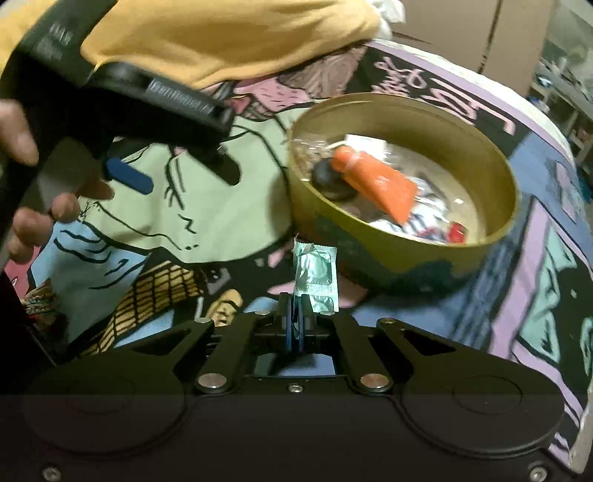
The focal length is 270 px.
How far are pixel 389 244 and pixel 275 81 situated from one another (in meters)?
0.470

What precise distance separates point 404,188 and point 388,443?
0.259 meters

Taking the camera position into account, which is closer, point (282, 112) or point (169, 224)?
point (169, 224)

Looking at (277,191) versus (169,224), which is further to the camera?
(277,191)

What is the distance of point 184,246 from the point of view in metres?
0.280

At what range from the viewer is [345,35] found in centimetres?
57.4

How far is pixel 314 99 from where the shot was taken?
1.549ft

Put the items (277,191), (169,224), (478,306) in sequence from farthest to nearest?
(277,191), (169,224), (478,306)

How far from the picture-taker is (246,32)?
1.405ft

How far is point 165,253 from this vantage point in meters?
0.262

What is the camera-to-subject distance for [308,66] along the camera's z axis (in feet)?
1.860

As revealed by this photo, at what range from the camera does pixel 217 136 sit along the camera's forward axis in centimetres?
13.3

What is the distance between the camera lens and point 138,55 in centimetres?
34.6

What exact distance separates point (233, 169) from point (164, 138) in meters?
0.063

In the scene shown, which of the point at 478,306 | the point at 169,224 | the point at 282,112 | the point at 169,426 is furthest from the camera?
the point at 282,112

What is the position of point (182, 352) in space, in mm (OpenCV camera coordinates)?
(-30, 32, 65)

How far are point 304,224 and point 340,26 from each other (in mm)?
581

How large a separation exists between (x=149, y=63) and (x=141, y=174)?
29.5cm

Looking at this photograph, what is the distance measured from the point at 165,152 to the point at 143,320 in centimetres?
25.2

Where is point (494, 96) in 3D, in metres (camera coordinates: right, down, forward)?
(0.564, -0.387, 0.555)

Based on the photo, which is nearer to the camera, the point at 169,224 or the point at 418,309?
the point at 418,309

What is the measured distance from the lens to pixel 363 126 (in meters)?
0.385

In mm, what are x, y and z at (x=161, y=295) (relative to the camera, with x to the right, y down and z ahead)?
(-125, 58, 236)
